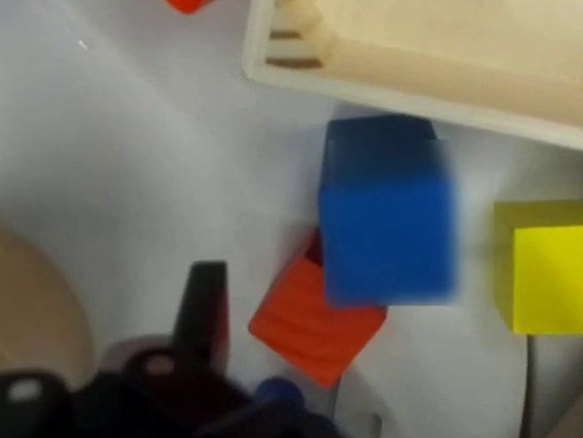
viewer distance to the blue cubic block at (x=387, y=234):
15.7 cm.
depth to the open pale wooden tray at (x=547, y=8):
19.8 cm.
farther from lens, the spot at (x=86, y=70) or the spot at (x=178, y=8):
The spot at (x=86, y=70).
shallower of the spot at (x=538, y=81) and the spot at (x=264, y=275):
The spot at (x=538, y=81).
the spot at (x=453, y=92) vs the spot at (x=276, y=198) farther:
The spot at (x=276, y=198).
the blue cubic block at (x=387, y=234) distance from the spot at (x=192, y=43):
8.7 cm.
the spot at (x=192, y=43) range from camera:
20.8 cm.
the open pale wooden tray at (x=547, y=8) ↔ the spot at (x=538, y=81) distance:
1.9 cm.
